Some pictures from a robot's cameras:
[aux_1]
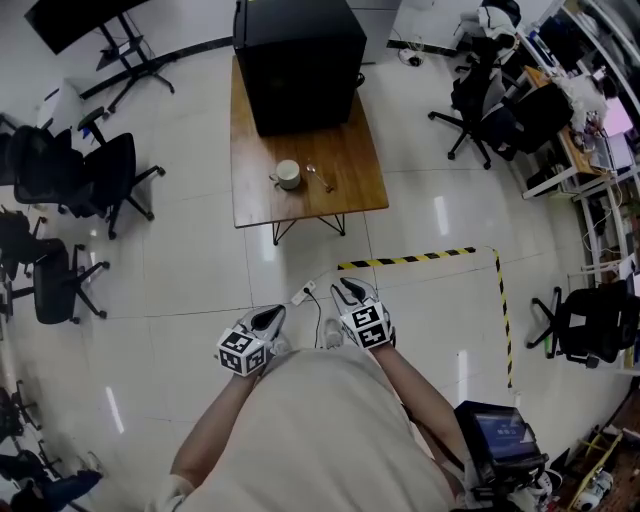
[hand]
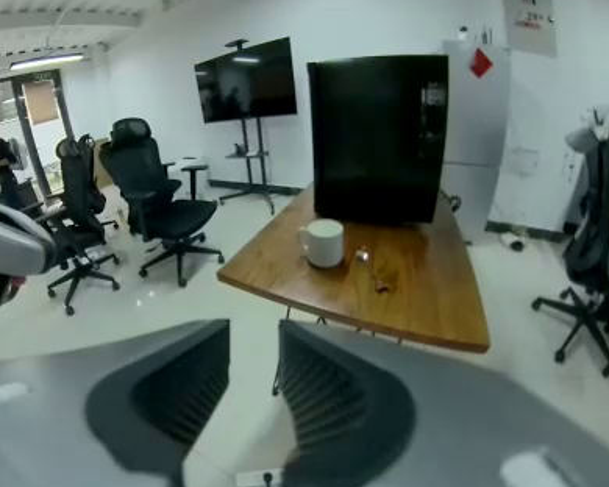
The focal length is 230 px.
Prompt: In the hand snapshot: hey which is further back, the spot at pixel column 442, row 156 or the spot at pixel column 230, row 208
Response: The spot at pixel column 230, row 208.

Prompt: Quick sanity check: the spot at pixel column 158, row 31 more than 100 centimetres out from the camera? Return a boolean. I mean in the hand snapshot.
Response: True

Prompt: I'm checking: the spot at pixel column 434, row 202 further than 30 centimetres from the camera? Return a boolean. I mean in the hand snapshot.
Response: True

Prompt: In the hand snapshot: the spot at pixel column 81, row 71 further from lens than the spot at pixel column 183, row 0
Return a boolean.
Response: True

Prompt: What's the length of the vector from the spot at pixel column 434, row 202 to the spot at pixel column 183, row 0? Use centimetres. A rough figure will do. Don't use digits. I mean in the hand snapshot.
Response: Three hundred seventy-one centimetres.

